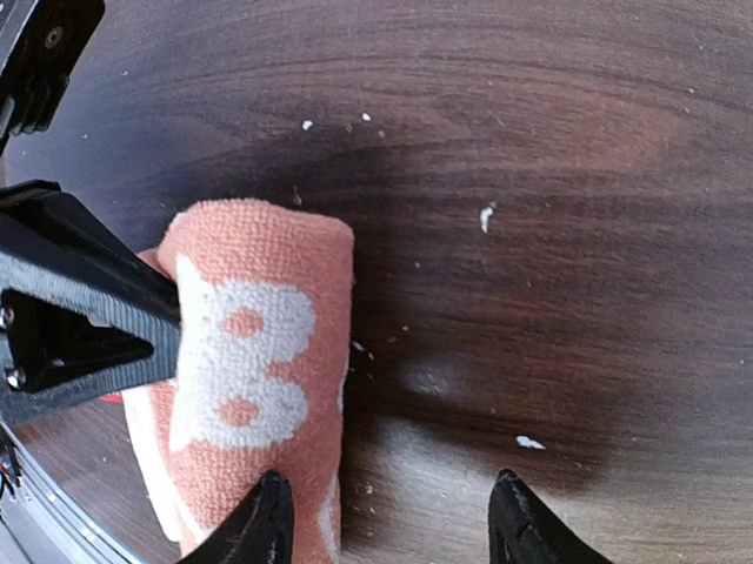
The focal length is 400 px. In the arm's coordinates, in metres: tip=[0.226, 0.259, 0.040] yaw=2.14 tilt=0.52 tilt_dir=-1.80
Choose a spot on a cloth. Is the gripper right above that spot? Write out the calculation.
Cloth: at (260, 270)
Going straight down, the gripper lands at: (424, 444)
Error right in the image ~ -0.024 m
Error up in the image ~ 0.058 m
Image right, in the arm's axes = (cos(yaw), sin(yaw)) = (cos(2.14), sin(2.14)) = (-0.539, 0.842)
Image up, in the arm's axes = (-sin(yaw), cos(yaw)) = (-0.842, -0.539)
Move = error right * image right + error up * image up = -0.024 * (-0.539, 0.842) + 0.058 * (-0.842, -0.539) = (-0.036, -0.051) m
Target = tip + move = (0.226, 0.259) + (-0.036, -0.051) = (0.190, 0.208) m
Distance to move = sqrt((-0.036)**2 + (-0.051)**2) = 0.062 m
Lined up (within 0.02 m)? 0.062 >= 0.02, so no
